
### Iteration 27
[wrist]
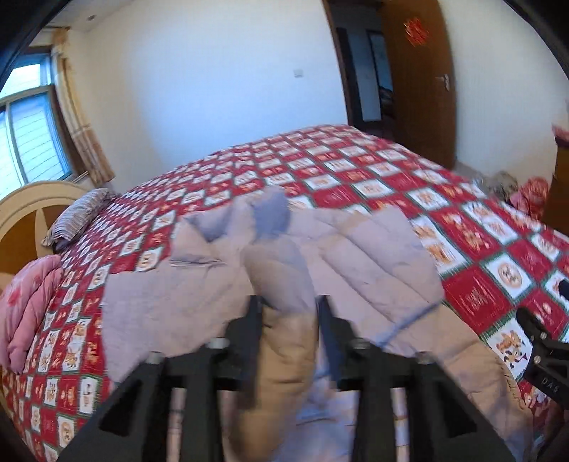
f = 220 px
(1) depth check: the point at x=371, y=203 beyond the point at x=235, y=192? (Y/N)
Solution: N.
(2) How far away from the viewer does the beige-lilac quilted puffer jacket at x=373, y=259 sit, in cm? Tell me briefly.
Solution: Looks like 26.7 cm.
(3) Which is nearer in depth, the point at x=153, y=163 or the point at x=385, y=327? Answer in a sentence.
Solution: I'd say the point at x=385, y=327.

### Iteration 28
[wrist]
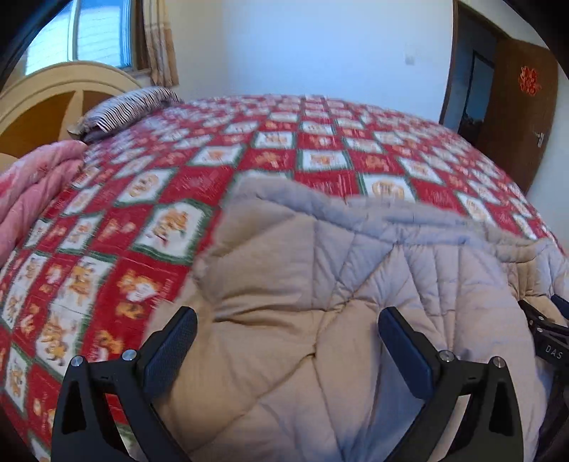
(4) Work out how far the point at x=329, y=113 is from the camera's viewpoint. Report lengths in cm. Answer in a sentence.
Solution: I'd say 63.6 cm.
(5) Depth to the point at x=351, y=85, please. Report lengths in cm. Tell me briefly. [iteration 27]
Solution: Somewhere near 295.9 cm.
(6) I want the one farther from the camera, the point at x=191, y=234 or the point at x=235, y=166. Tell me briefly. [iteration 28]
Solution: The point at x=235, y=166, I'd say.
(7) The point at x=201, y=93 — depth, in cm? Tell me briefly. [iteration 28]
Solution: Approximately 147.9 cm.
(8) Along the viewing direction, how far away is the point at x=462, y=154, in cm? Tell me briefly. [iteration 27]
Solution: Roughly 148.8 cm.
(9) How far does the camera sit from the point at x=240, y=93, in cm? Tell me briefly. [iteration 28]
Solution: 152.6 cm or so.
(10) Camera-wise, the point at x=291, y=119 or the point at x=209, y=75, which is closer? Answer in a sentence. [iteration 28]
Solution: Pretty sure it's the point at x=291, y=119.
